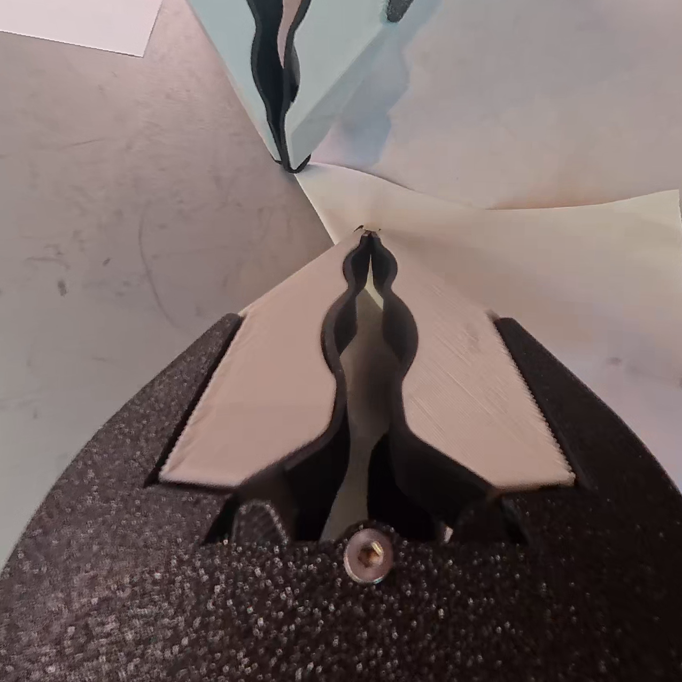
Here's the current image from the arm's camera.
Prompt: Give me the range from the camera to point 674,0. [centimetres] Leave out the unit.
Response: 14.9

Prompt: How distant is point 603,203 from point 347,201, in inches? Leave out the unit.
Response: 3.8

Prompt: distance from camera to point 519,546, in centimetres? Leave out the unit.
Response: 6.1

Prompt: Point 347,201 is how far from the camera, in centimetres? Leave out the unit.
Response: 15.2

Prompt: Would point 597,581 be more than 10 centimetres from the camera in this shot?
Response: No.

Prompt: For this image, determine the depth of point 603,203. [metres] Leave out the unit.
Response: 0.147

